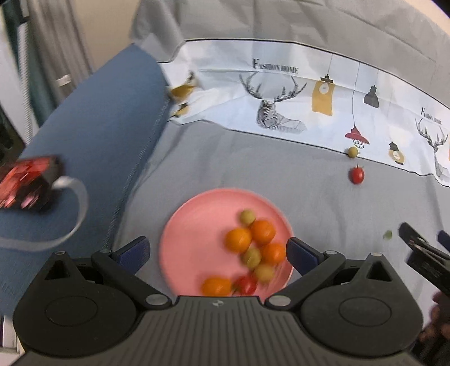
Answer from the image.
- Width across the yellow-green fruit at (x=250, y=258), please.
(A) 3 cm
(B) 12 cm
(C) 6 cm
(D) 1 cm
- (A)
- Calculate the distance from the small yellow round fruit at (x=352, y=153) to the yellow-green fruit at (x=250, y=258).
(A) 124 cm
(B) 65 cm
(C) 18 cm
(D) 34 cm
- (D)
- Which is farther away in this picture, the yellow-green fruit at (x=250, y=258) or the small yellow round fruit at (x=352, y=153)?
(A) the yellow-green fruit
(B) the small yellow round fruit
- (B)
